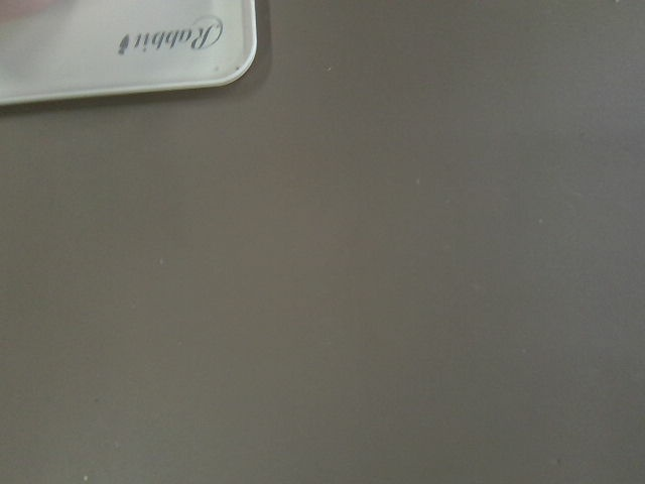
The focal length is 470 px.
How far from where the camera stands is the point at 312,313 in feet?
1.183

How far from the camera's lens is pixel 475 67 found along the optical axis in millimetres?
362

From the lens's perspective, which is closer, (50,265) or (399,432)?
(399,432)

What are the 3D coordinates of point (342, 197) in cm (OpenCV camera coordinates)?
(1.5, -3.7, 36.4)

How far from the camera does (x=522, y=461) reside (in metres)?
0.342

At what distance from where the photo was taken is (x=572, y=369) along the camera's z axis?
34.3 cm

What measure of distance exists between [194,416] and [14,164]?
0.255 meters

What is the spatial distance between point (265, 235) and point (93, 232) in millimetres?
141

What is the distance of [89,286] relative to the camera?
14.82 inches

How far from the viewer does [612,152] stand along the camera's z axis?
34.9 cm

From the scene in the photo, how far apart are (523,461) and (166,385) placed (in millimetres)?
274

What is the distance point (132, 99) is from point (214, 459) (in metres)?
0.294

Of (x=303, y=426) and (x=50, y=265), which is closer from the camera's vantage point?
(x=303, y=426)

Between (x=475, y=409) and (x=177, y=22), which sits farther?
(x=177, y=22)

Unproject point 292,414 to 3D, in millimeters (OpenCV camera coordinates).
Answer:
(-23, 130, 357)

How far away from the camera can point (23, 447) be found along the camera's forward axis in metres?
0.373

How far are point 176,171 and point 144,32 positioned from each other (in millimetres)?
119

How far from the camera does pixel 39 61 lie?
15.31 inches

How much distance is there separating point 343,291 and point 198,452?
0.167m

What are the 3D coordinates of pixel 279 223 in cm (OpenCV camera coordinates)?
(-3.4, -1.7, 36.7)

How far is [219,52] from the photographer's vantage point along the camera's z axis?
0.374m
